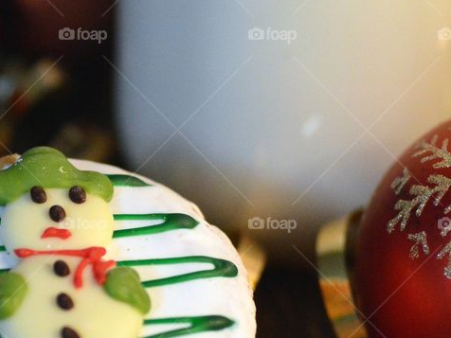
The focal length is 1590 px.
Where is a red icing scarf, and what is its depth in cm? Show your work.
Pixel: (85, 261)
Opposite edges: (14, 250), (114, 267)
Apparent span = sqrt((114 - 14)^2 + (267 - 250)^2) = 101 px
True span ≈ 1.8 cm
Distance from the camera = focal length * true span / apparent span = 1590 * 1.8 / 101 = 28.3 cm
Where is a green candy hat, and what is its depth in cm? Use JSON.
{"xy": [43, 176], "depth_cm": 28.9}
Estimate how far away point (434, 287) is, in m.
0.283
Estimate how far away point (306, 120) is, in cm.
31.8
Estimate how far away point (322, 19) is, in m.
0.307
